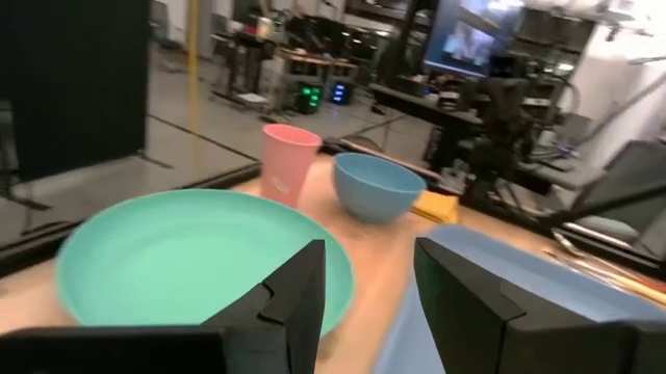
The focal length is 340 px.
Give the straight-line distance between the plate @ (199,255) and the tool tip. Roughly is fine. Spell it out. eleven inches
